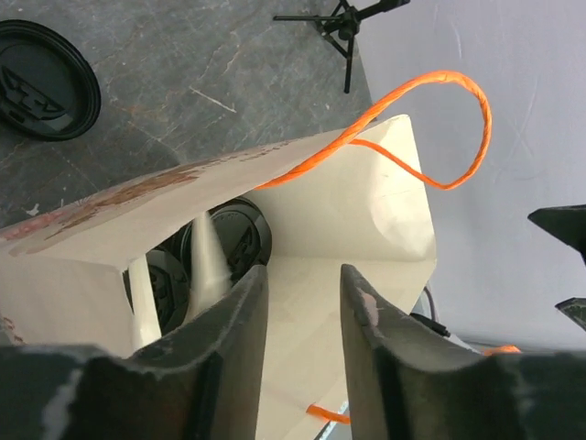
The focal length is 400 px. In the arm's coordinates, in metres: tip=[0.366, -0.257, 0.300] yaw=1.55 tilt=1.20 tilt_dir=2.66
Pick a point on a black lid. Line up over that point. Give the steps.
Black lid: at (33, 78)
Where the gripper would land: (51, 267)
Offset right in the picture ≈ -0.028 m
Offset up in the picture ≈ 0.152 m
Picture right, in the arm's axes = (cos(yaw), sin(yaw)) = (cos(1.55), sin(1.55)) = (0.021, 1.000)
Picture up, in the arm's axes = (-sin(yaw), cos(yaw)) = (-1.000, 0.021)
Move = offset right * picture right + offset up * picture up = -0.028 * (0.021, 1.000) + 0.152 * (-1.000, 0.021) = (-0.153, -0.025) m
New position = tip + move = (0.366, -0.257) + (-0.153, -0.025) = (0.213, -0.282) m
Length of the move = sqrt((-0.153)^2 + (-0.025)^2) = 0.155 m
Lined up before the move (within 0.02 m)? 0.155 >= 0.02, so no
